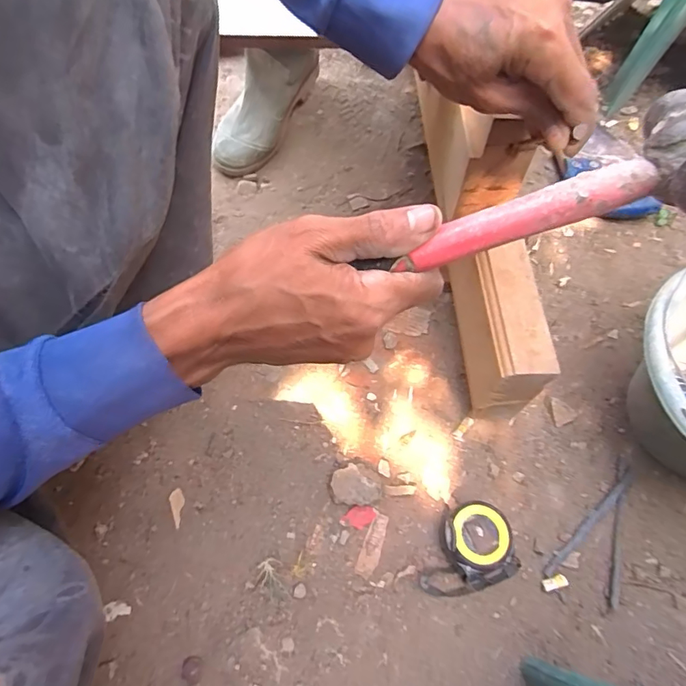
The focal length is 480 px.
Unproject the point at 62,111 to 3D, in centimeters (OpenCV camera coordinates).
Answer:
(-15.9, -13.1, 27.0)

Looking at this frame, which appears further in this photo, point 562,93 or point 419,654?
point 419,654

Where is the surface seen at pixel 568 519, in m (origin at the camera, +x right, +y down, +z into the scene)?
(0.248, 0.194, 0.524)

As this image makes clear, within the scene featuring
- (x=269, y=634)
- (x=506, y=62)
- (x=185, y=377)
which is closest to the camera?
(x=185, y=377)

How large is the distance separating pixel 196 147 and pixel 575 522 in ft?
1.736

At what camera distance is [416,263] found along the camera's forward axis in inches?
9.94

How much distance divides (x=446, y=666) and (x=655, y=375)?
1.131 feet

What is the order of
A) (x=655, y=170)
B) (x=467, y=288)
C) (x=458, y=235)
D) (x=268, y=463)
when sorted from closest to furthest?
(x=655, y=170) → (x=458, y=235) → (x=268, y=463) → (x=467, y=288)

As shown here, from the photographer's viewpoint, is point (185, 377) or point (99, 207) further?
point (99, 207)

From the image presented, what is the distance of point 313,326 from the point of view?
0.255m

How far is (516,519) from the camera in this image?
0.529 m

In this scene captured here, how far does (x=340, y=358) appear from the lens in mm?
274

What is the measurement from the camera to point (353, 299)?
0.814 feet

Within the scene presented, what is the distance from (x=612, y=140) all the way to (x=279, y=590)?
80.9 centimetres

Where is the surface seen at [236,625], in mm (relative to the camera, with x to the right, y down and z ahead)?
(-106, 282, 474)

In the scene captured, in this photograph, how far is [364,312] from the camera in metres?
0.251

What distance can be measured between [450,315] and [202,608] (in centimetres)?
45.6

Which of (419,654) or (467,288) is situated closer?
(419,654)

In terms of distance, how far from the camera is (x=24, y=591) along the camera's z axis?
9.75 inches

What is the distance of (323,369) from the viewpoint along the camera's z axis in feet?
2.026

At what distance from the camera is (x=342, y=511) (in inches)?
20.93

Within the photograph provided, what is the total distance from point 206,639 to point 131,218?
408 millimetres

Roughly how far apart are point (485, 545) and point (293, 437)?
0.242m
